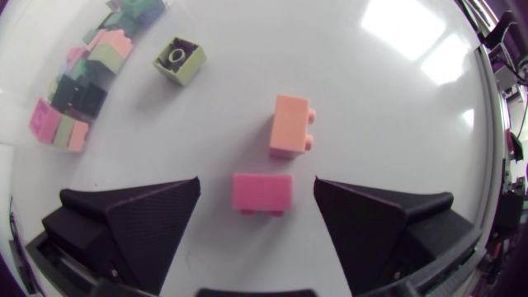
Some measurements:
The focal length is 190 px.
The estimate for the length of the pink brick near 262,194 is 1.2 inches.
